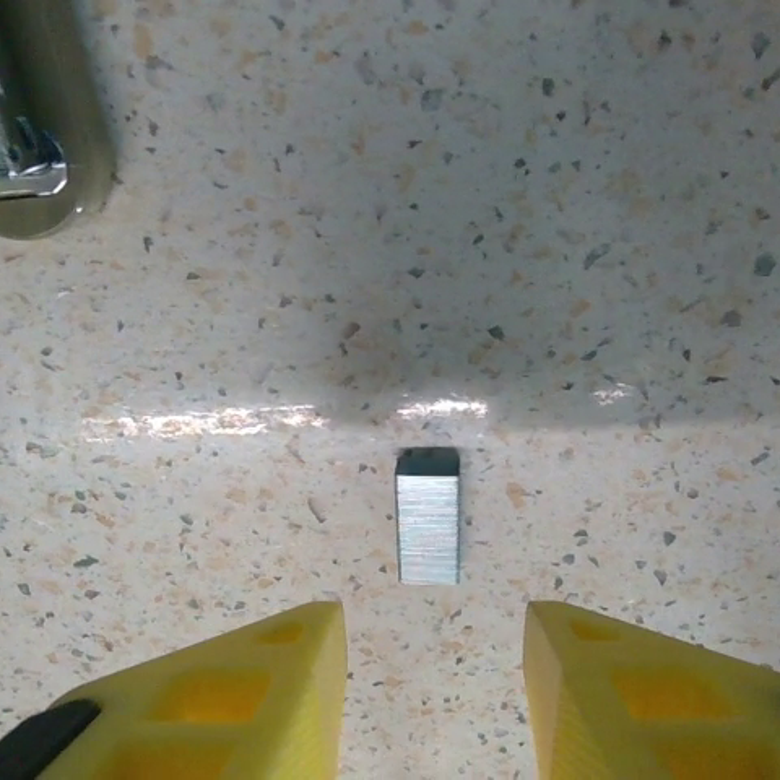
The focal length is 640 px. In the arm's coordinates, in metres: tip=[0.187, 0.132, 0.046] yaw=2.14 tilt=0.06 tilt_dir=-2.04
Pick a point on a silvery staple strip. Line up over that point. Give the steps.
Silvery staple strip: pixel (428, 472)
Going straight down, the gripper lands at: (438, 507)
Error right in the image: about -0.002 m
Error up in the image: about 0.007 m
Image right, in the arm's axes = (cos(yaw), sin(yaw)) = (cos(2.14), sin(2.14)) = (-0.539, 0.842)
Image up, in the arm's axes = (-sin(yaw), cos(yaw)) = (-0.842, -0.539)
Move = error right * image right + error up * image up = -0.002 * (-0.539, 0.842) + 0.007 * (-0.842, -0.539) = (-0.005, -0.005) m
Target = tip + move = (0.187, 0.132) + (-0.005, -0.005) = (0.182, 0.127) m
Distance to move = sqrt((-0.005)^2 + (-0.005)^2) = 0.007 m
Lined up before the move (within 0.02 m)? 0.007 < 0.02, so yes
